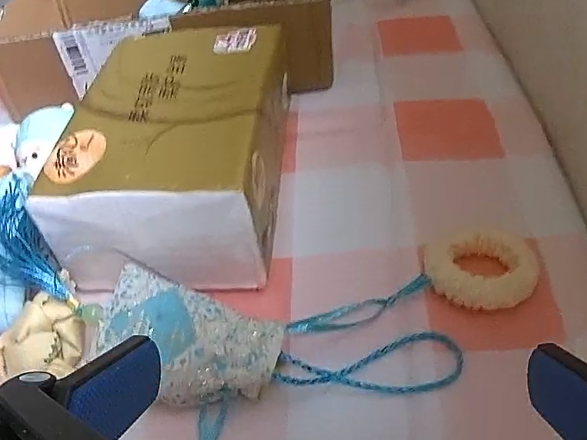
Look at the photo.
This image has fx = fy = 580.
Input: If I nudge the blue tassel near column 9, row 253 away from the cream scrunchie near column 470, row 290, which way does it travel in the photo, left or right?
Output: left
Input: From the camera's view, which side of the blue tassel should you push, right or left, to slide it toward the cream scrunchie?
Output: left
